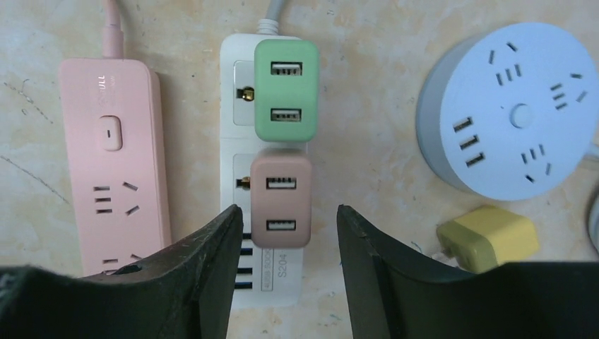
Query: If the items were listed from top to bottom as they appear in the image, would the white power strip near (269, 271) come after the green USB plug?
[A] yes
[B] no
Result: [A]
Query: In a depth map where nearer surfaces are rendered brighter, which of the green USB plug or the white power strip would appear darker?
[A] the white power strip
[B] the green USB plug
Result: [A]
